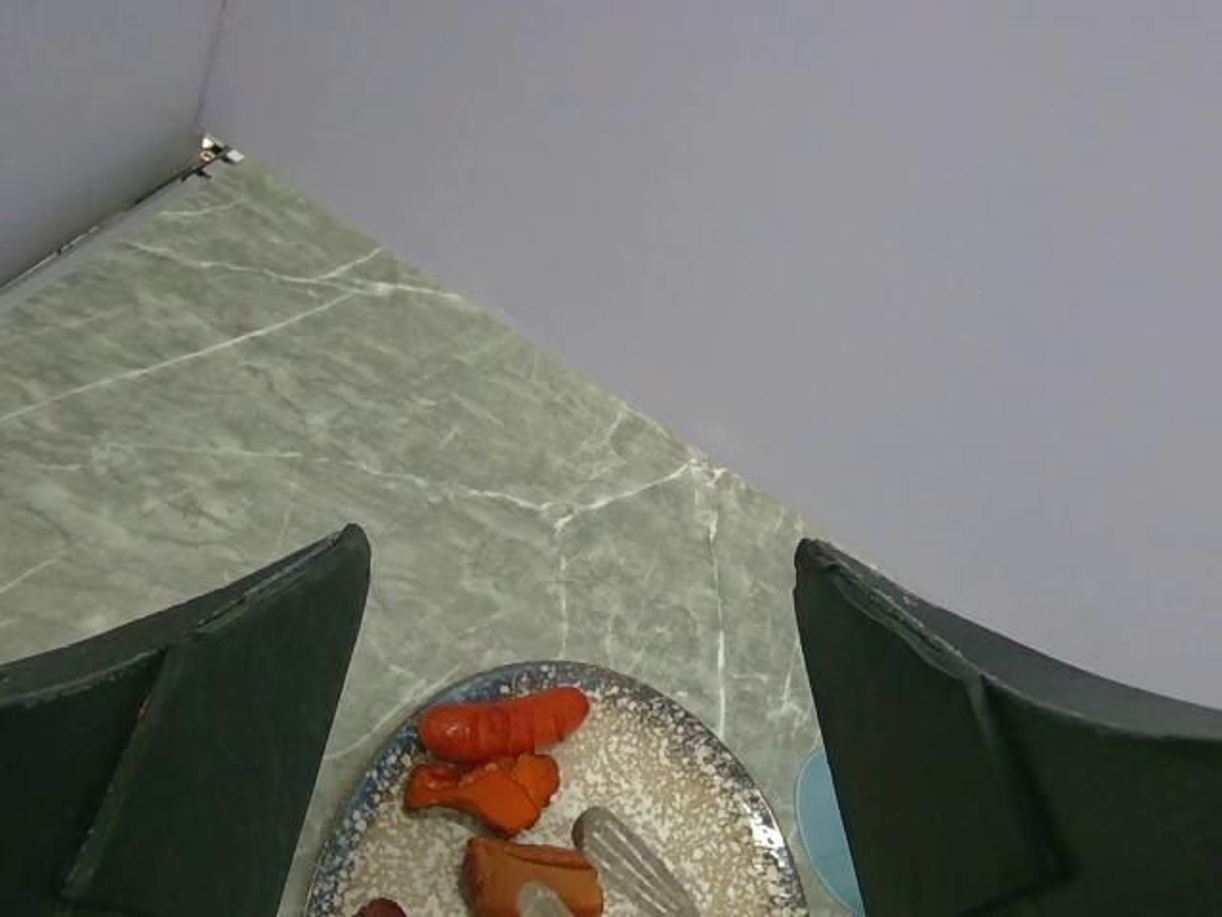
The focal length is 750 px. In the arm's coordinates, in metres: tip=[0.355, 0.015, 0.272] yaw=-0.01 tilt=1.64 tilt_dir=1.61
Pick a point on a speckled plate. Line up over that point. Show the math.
Speckled plate: pixel (642, 759)
Where the gripper would land: (256, 871)
Error right in the picture ≈ 0.185 m
Error up in the picture ≈ 0.087 m
Picture right, in the arm's axes = (cos(yaw), sin(yaw)) = (cos(-0.01), sin(-0.01)) = (1.000, -0.010)
Picture up, in the arm's axes = (-sin(yaw), cos(yaw)) = (0.010, 1.000)
Move = error right × picture right + error up × picture up = 0.185 × (1.000, -0.010) + 0.087 × (0.010, 1.000) = (0.186, 0.085) m
Goal = tip + move = (0.355, 0.015) + (0.186, 0.085) = (0.541, 0.100) m
Distance to move = √(0.186² + 0.085²) = 0.205 m
Already lined up (within 0.02 m)? 0.205 ≥ 0.02, so no
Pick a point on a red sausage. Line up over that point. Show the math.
Red sausage: pixel (468, 734)
Where the gripper would land: (256, 871)
Error right in the picture ≈ 0.068 m
Error up in the picture ≈ 0.062 m
Picture right, in the arm's axes = (cos(yaw), sin(yaw)) = (cos(-0.01), sin(-0.01)) = (1.000, -0.010)
Picture up, in the arm's axes = (-sin(yaw), cos(yaw)) = (0.010, 1.000)
Move = error right × picture right + error up × picture up = 0.068 × (1.000, -0.010) + 0.062 × (0.010, 1.000) = (0.069, 0.061) m
Goal = tip + move = (0.355, 0.015) + (0.069, 0.061) = (0.424, 0.076) m
Distance to move = √(0.069² + 0.061²) = 0.092 m
Already lined up (within 0.02 m)? 0.092 ≥ 0.02, so no
